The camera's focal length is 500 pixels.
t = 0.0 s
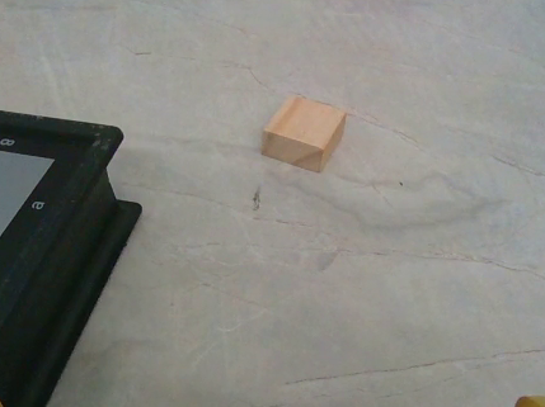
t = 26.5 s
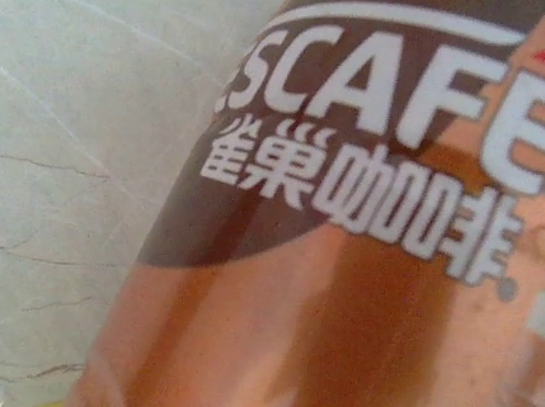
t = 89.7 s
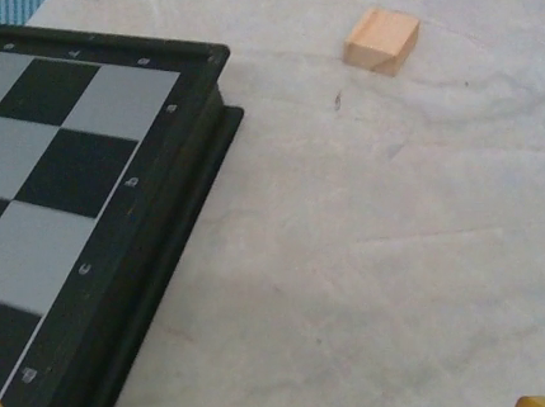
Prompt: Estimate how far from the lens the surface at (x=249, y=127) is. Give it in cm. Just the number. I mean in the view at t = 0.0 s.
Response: 24.7

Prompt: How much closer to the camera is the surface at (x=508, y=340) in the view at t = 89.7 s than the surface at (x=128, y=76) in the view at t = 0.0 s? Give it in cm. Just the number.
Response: 9.4

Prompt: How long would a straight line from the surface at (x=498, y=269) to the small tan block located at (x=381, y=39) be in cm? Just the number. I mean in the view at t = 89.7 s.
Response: 13.2

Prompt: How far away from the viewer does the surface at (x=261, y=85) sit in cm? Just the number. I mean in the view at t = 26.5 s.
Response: 6.2

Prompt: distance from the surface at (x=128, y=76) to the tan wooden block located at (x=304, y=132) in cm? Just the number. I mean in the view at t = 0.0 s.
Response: 11.3

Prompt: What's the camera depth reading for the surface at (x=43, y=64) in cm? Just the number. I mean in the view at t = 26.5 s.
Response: 8.7

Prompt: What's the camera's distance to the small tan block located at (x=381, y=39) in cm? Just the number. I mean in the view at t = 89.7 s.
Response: 26.3

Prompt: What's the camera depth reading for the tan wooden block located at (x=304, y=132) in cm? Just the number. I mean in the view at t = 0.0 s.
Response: 22.5

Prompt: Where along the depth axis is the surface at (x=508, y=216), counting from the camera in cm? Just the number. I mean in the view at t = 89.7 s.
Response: 21.1

